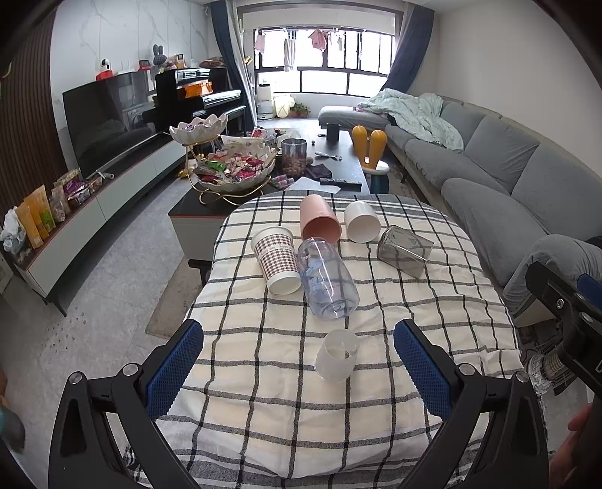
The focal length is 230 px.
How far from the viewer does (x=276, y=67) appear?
339.6cm

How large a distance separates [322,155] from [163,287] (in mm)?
1015

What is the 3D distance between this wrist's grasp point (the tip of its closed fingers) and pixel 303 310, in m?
0.21

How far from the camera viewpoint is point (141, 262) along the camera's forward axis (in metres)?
1.10

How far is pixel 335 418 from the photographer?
0.22 m

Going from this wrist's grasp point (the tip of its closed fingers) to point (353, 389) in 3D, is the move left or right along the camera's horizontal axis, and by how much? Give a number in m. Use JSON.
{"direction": "right", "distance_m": 0.070}

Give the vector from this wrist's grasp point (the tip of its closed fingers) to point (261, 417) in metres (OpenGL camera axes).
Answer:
(-0.043, -0.156, -0.092)

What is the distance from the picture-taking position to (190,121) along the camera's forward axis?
1.88 m

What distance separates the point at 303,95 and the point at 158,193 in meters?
3.68

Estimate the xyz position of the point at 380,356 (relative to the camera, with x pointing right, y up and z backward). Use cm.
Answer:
(11.2, -13.8, -28.1)

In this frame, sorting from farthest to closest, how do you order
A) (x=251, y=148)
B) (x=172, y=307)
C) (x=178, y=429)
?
(x=172, y=307) > (x=251, y=148) > (x=178, y=429)

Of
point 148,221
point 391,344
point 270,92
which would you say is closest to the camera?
point 391,344

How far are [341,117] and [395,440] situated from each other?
2670 millimetres

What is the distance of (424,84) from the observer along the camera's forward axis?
7.344 feet

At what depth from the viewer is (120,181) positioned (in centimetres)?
117.8

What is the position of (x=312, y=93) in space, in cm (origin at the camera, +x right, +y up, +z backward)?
(28.6, 324.6, -381.0)

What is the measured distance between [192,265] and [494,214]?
1.30 m

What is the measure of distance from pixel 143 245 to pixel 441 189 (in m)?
1.80

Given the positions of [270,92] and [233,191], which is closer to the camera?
[233,191]

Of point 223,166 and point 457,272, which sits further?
point 223,166

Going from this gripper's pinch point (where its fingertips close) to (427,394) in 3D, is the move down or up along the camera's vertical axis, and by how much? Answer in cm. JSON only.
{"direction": "down", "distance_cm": 1.7}

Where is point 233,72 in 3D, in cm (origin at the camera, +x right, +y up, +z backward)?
(-92.6, 262.4, -244.3)

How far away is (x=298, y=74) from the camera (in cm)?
353.7

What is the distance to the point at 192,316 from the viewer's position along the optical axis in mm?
324

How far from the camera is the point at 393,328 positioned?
31.2 centimetres

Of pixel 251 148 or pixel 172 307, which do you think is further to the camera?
pixel 172 307

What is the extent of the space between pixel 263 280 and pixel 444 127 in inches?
89.09
